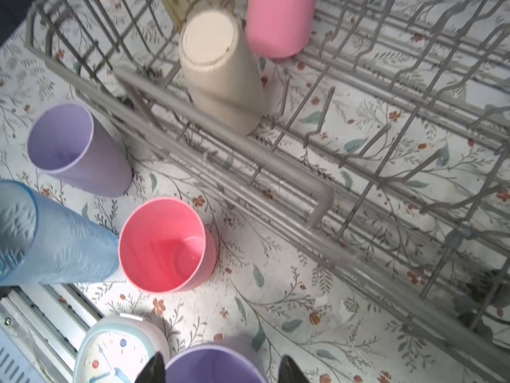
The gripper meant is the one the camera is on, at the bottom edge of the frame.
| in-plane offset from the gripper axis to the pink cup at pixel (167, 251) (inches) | left 2; down 3 |
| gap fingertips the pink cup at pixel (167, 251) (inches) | 9 |
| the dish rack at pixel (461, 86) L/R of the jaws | right |
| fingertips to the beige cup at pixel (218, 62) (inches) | 8 |
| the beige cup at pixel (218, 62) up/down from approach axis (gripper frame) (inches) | up 4 |
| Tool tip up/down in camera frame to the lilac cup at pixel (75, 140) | up |
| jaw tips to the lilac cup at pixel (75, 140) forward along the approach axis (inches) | 10 |
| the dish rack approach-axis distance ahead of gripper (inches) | 11 |
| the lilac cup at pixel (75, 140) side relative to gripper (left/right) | left |
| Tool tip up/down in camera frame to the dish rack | up |
